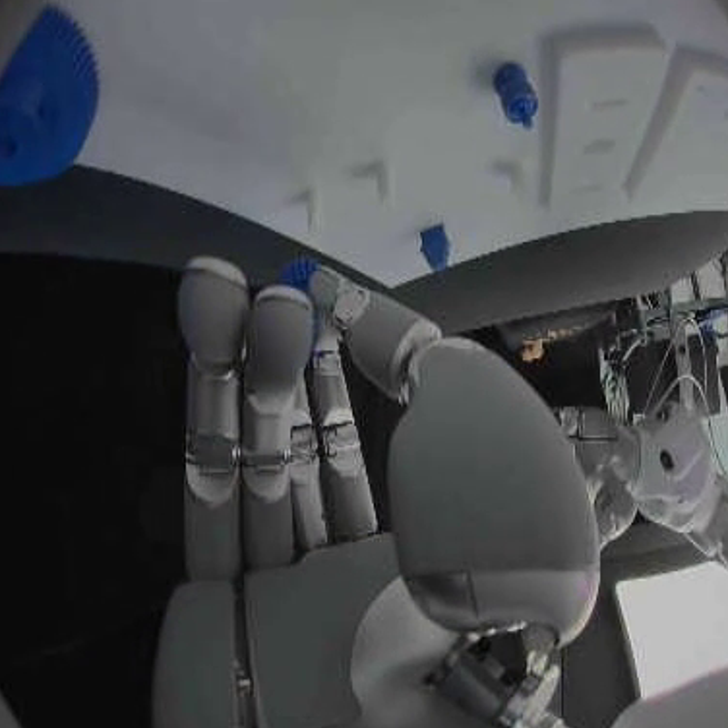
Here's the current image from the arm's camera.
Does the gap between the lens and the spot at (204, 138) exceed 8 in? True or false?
false
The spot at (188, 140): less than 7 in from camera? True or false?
true
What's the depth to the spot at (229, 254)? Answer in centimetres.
The spot at (229, 254) sits about 17.8 cm away.
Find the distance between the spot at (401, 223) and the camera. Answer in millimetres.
The depth is 170 mm.
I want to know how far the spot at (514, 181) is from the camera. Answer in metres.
Somewhere near 0.128 m.
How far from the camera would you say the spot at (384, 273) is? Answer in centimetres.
Its depth is about 24.6 cm.
